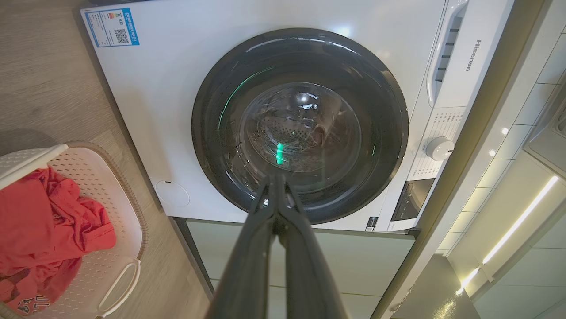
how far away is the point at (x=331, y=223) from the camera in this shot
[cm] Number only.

66.5

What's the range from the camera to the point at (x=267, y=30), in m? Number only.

0.398

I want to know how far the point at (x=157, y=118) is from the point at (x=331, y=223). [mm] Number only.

567

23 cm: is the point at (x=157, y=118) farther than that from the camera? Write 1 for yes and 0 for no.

1

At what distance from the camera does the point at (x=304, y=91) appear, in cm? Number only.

46.2

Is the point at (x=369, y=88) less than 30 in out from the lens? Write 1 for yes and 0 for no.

1

